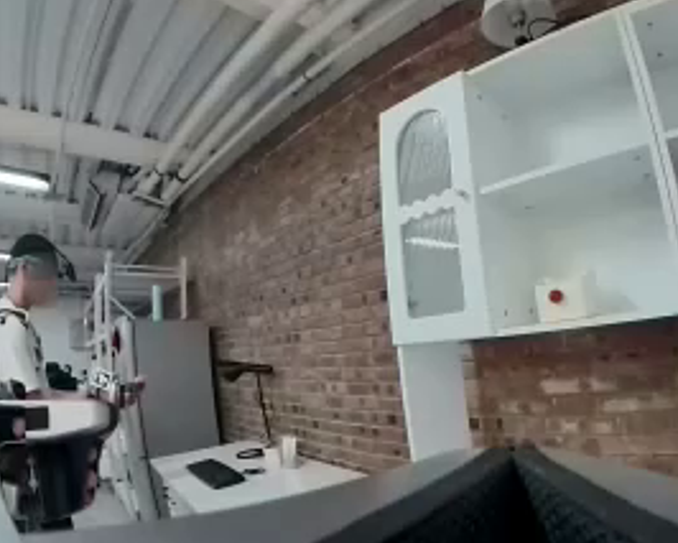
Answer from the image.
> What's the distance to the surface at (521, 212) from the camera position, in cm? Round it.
91 centimetres, roughly.
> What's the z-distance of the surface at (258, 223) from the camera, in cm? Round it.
It's roughly 245 centimetres from the lens.
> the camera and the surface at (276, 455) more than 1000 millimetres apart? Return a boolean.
true
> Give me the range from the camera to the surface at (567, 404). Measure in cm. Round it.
Close to 88 centimetres.
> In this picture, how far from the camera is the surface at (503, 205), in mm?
Somewhere near 860 millimetres.
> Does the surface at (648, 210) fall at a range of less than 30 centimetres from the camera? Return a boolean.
false
